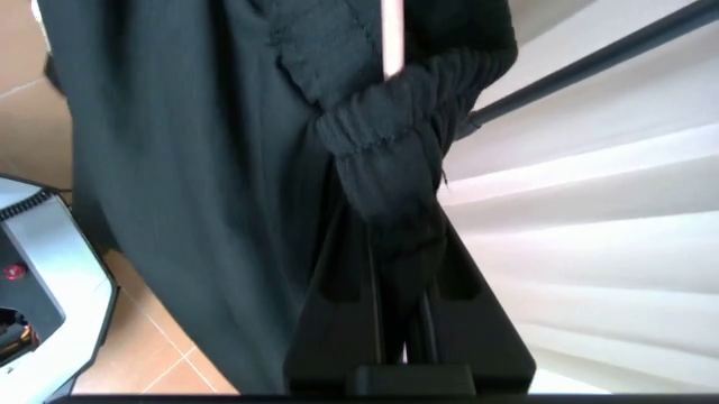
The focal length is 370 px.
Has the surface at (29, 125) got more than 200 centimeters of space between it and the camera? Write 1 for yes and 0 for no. 0
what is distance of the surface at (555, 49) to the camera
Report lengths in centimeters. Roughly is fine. 57 centimeters, roughly.
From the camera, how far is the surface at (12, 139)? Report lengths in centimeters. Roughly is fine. Depth: 87 centimeters.
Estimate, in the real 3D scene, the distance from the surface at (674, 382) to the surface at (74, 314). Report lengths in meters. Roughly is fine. I get 1.31 meters.
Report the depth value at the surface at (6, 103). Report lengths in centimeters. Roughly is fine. Close to 88 centimeters.
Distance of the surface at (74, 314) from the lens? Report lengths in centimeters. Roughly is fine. Close to 76 centimeters.
